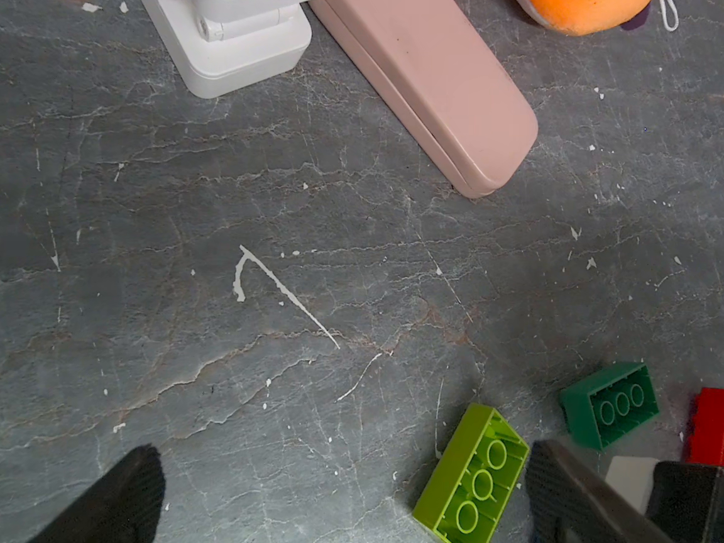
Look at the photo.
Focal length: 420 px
farther of point (x=462, y=375) and point (x=630, y=219) = point (x=630, y=219)
point (x=351, y=441) camera range (mm) = 215
Euclidean distance point (x=35, y=69) to point (x=351, y=441) (mm) = 213
point (x=276, y=221) camera distance (mm) = 210
